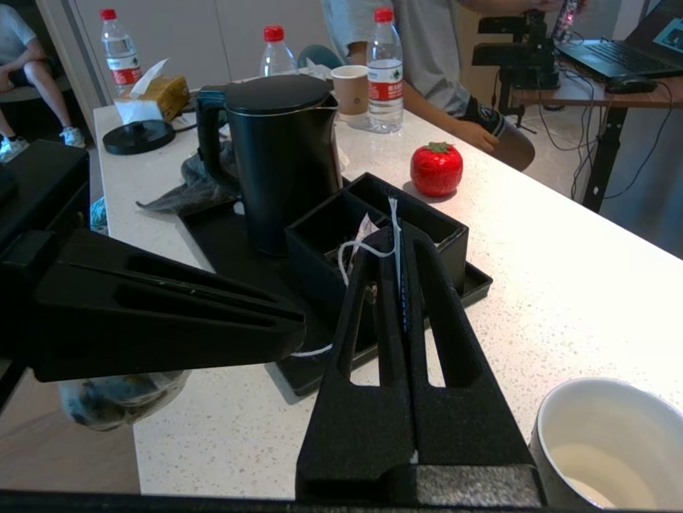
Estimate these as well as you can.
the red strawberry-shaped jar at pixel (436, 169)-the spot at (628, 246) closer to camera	the spot at (628, 246)
